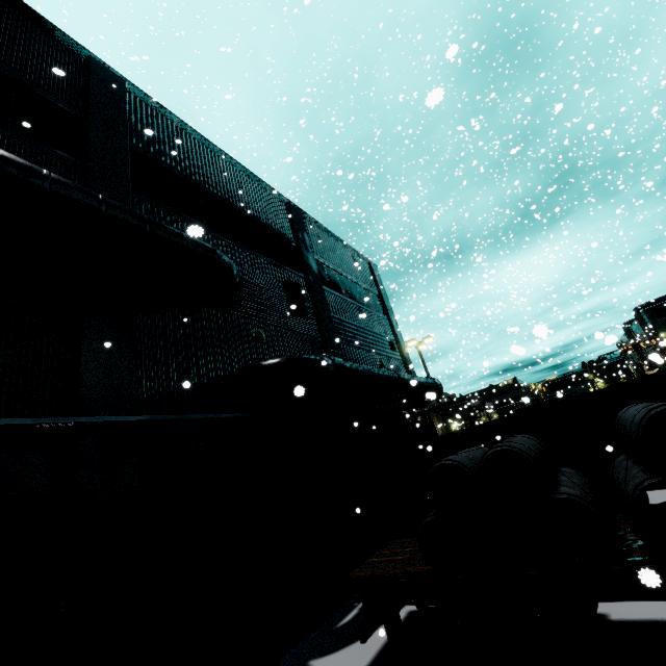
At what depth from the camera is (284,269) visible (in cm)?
1298

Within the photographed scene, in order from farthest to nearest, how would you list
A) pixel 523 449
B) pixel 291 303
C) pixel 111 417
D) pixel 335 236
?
pixel 335 236, pixel 291 303, pixel 111 417, pixel 523 449

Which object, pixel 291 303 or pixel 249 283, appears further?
pixel 291 303

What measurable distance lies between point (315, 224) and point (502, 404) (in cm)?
6575

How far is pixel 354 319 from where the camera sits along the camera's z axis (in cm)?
1633

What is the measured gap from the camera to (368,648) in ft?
20.6

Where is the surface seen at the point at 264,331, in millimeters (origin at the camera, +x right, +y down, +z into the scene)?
(-2124, -49, 10375)

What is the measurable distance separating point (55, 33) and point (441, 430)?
40206 mm

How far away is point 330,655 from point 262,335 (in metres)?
7.36

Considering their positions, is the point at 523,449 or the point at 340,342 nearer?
the point at 523,449

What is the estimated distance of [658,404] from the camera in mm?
4250

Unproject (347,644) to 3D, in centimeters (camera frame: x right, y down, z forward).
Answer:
(28, 620, 663)

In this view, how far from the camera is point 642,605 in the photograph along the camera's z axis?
5777 millimetres

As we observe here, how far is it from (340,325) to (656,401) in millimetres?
10367

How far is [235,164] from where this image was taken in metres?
13.1

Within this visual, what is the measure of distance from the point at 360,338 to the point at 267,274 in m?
5.98

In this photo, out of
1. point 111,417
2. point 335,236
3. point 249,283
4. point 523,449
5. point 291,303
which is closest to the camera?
point 523,449

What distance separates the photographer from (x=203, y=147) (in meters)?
12.0

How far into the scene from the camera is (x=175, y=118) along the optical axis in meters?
11.0

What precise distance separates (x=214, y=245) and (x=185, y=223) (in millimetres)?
994

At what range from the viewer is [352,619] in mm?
7652

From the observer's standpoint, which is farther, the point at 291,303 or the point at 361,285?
the point at 361,285

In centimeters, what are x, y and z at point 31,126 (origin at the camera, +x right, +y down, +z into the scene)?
(-647, -444, 715)
